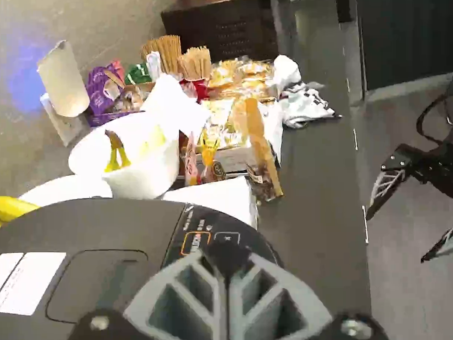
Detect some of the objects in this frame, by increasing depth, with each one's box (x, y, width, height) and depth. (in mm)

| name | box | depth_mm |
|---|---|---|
| white bowl | [69, 112, 110, 87] | 645 |
| purple snack bag | [86, 64, 35, 52] | 859 |
| black and white cloth | [279, 82, 62, 47] | 983 |
| wooden stick bundle | [180, 47, 32, 34] | 1109 |
| wooden stick bundle | [141, 35, 40, 40] | 1111 |

